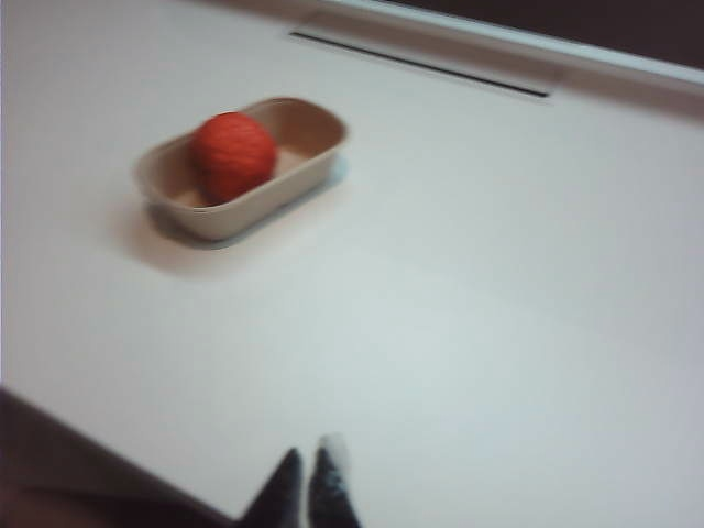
[request] Tell me the distance from the viewpoint to the lunchbox seen at (244, 213). I need it in cm.
[reply] around 40.8 cm
[request] The spot at (260, 429) or the spot at (358, 293), farther from camera?
[reply] the spot at (358, 293)
[request] How much further from the lens than the spot at (460, 310) is the spot at (494, 89)? I need it in cm.
[reply] around 24.4 cm
[request] Can you tell how far the orange seen at (232, 156) is from the camera? I need it in cm.
[reply] around 41.2 cm
